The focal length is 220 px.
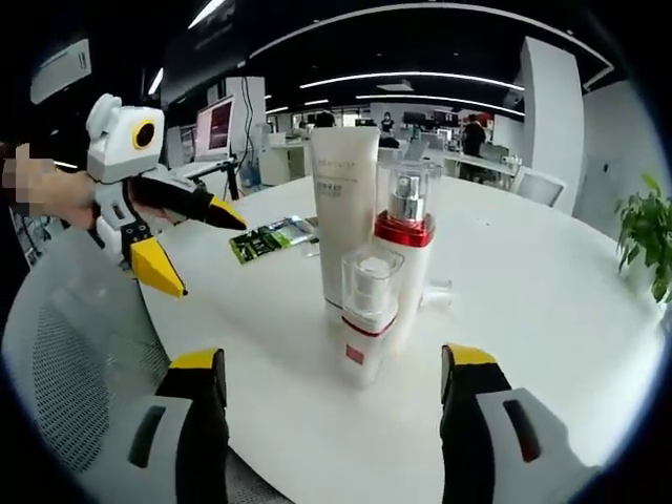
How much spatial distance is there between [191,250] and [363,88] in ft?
19.241

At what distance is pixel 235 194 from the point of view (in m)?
0.885

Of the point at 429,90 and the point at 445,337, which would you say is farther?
the point at 429,90

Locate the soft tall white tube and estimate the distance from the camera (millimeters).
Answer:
[342, 205], 160 millimeters

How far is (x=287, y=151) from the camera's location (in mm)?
3479

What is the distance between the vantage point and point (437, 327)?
8.49 inches

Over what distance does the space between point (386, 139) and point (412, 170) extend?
2.731m

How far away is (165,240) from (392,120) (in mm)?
5632

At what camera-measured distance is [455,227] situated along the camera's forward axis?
0.436 metres

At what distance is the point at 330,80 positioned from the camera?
4122 mm

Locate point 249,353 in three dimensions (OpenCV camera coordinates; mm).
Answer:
(-84, 101, 196)

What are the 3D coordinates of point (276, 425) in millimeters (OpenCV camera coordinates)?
(-44, 137, 133)

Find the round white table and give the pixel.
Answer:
[546, 315]

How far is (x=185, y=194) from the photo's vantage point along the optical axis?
0.611ft

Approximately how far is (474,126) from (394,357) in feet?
14.803

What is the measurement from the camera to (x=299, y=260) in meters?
0.343

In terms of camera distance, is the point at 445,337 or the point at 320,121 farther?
the point at 320,121

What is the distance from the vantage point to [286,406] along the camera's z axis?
14.9cm

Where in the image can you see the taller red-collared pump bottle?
(404, 253)

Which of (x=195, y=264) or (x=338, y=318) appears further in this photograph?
(x=195, y=264)
